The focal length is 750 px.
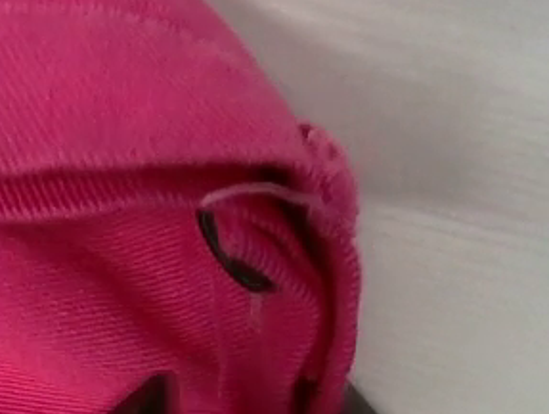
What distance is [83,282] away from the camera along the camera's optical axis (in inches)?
7.55

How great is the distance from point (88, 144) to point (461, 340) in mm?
114

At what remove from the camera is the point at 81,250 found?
0.191m

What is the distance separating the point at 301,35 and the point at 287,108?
0.056 ft

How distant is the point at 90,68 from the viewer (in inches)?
6.96

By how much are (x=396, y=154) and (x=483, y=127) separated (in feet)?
0.071

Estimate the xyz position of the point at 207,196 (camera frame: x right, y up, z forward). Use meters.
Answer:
(-0.016, 0.002, 0.182)

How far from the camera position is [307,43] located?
184 millimetres

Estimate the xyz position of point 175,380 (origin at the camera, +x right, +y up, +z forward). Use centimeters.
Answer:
(-2.7, -4.6, 19.6)

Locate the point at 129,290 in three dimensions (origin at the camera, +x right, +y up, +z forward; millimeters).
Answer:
(-37, -22, 193)

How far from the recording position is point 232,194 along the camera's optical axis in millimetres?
182

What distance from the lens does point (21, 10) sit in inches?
7.00

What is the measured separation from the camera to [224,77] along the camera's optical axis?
18.0cm

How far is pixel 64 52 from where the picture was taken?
0.581ft

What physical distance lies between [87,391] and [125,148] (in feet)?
0.224

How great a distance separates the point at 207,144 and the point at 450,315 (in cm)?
8.4

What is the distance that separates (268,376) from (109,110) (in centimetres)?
7.7

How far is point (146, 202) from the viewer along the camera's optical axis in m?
0.184
